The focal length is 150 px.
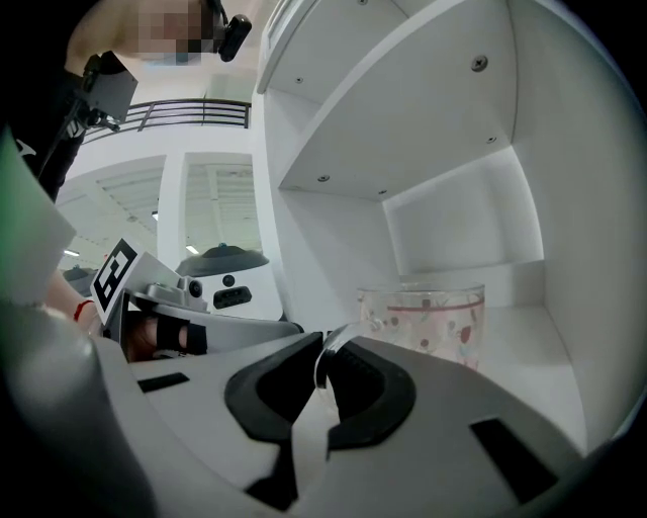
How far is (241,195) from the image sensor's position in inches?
99.71

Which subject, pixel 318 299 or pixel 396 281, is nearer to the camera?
pixel 318 299

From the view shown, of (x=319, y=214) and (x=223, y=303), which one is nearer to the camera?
(x=319, y=214)

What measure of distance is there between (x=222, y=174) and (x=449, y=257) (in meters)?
2.658

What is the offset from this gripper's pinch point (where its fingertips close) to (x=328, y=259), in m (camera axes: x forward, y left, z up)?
(0.100, -0.010, 0.051)

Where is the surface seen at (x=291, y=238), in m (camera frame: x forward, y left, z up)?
(0.182, 0.041, 0.024)

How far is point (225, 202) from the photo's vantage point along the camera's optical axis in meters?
2.593

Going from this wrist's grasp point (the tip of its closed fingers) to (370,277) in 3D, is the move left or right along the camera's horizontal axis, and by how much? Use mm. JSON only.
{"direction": "right", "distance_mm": 83}

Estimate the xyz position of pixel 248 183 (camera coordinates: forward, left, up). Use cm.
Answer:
(226.2, 129.9, 124.9)

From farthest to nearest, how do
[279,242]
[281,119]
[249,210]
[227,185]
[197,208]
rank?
1. [249,210]
2. [197,208]
3. [227,185]
4. [281,119]
5. [279,242]

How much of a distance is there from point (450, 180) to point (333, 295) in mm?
282

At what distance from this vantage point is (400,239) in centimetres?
30.9

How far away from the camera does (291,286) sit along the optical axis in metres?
0.176

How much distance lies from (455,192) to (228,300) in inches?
31.67

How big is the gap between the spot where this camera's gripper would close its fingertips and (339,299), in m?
0.105

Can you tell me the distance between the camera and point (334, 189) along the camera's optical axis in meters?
0.214

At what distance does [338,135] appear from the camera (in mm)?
110

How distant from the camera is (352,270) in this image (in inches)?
9.01

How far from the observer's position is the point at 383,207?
0.309 metres

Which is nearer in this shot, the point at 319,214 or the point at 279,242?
the point at 279,242

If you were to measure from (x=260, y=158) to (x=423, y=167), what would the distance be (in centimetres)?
158.0

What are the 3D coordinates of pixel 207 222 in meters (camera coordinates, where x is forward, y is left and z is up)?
(2.970, 2.715, 0.828)

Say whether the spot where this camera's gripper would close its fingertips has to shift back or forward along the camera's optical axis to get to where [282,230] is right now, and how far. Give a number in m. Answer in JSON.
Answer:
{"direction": "forward", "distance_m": 0.071}

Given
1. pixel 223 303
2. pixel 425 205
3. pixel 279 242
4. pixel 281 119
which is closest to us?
pixel 279 242

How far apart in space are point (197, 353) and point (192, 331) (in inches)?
0.62

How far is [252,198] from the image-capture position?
8.980ft

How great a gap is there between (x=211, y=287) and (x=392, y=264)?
0.689m
